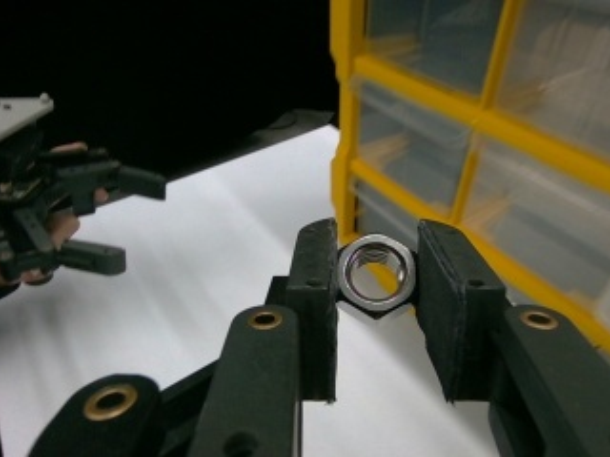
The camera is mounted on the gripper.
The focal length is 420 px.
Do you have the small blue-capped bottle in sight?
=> Nope.
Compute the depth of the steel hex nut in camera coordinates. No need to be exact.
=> Roughly 424 millimetres from the viewpoint.
